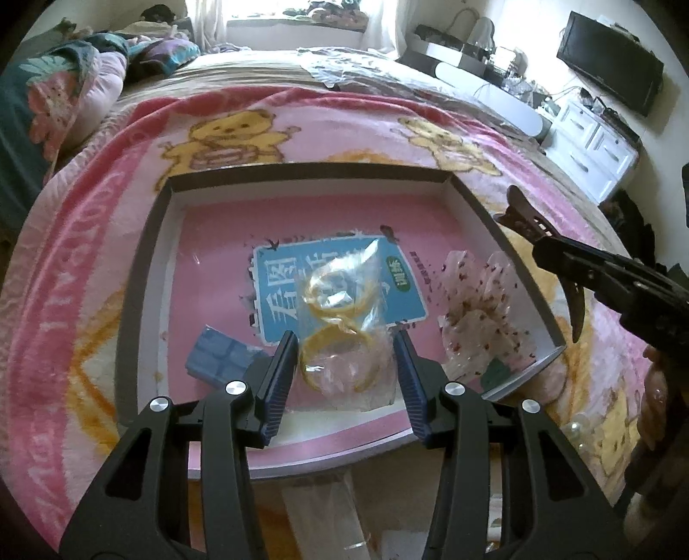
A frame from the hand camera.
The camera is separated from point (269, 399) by 7.4 cm.
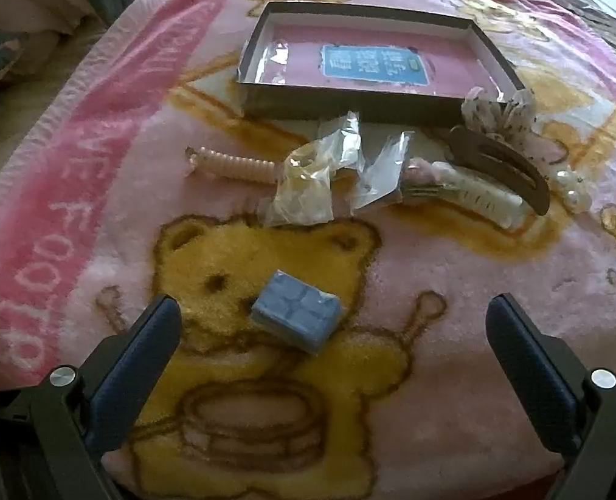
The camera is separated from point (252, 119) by 33.4 cm.
